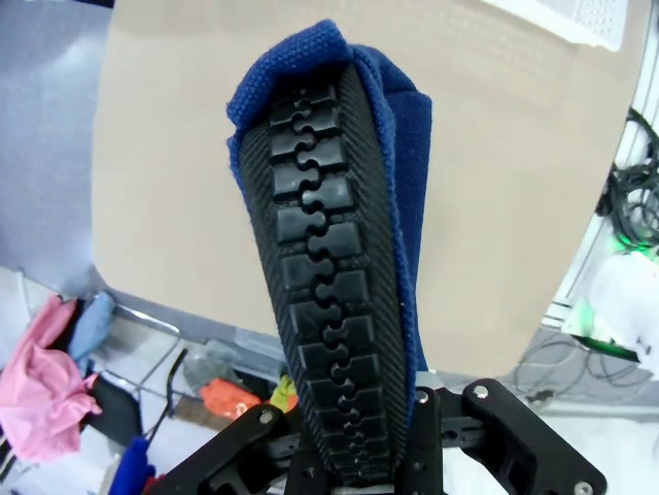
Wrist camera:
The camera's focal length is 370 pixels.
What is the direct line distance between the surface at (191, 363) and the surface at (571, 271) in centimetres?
152.3
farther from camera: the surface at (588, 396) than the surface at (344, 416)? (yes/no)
yes
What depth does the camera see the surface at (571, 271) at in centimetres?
55.7
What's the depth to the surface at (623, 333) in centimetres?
46.1
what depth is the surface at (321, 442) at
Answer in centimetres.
7.6
